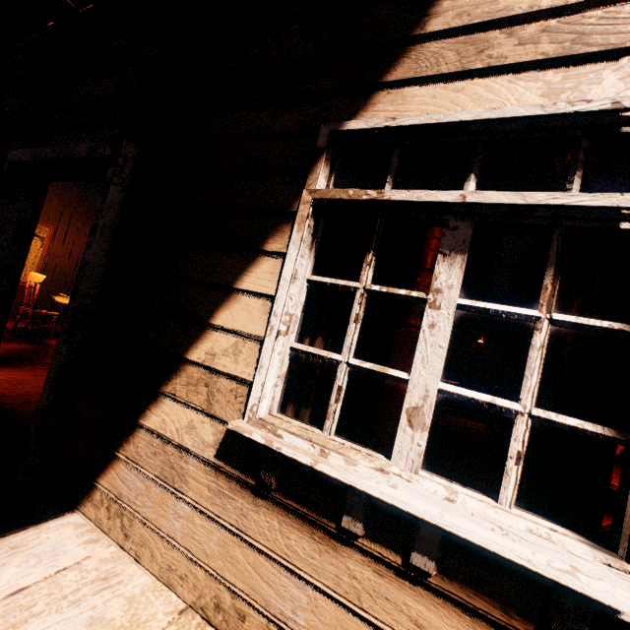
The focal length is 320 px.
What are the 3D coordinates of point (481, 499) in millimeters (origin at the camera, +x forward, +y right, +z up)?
(1078, 571, -632)

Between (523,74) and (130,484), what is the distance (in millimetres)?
2653

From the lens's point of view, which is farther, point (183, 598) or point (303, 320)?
point (303, 320)

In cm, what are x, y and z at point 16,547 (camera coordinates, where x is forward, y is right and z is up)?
(154, -146, -114)

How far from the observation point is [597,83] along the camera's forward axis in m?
1.10

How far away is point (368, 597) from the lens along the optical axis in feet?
3.74

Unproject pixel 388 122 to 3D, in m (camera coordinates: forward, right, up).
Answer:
(1.38, 0.32, 0.84)

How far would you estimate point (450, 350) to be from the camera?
1209cm

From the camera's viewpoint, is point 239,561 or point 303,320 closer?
point 239,561

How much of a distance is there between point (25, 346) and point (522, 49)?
7.21 metres

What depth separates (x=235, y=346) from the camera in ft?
5.20

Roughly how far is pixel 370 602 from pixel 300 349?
3.19ft

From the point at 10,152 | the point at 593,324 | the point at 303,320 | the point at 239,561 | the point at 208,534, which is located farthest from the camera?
the point at 303,320

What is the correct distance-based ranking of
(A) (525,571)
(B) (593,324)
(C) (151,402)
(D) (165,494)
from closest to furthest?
(A) (525,571), (B) (593,324), (D) (165,494), (C) (151,402)

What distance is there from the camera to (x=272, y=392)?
1479 mm

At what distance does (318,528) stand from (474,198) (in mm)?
1420

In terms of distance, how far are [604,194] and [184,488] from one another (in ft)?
6.83

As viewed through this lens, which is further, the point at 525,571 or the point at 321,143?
the point at 321,143

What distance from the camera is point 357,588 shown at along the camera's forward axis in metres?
1.16

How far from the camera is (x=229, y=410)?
5.00 ft

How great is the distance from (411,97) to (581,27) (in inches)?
23.8

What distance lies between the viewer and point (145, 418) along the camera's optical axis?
5.75 feet

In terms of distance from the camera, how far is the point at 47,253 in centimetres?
820
